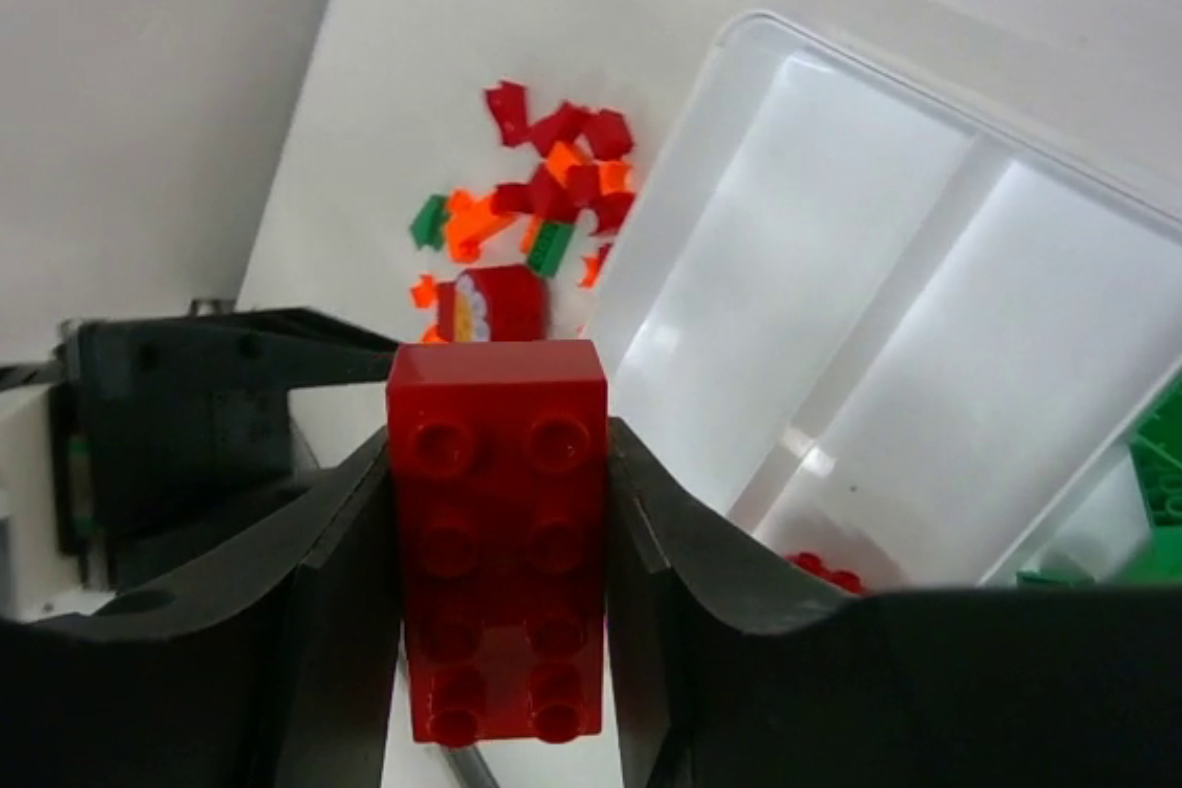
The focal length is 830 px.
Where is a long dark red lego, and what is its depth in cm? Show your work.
Position in the image: (497, 556)
Edges: (494, 343), (509, 738)
Apparent size = √((509 − 494)² + (738 − 343)²) = 395 px
Real size ≈ 6.2 cm
Distance from the camera = focal length × real size / apparent size = 830 × 6.2 / 395 = 13.0 cm
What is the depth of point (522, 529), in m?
0.121
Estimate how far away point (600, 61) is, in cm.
41.9
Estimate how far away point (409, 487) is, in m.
0.120
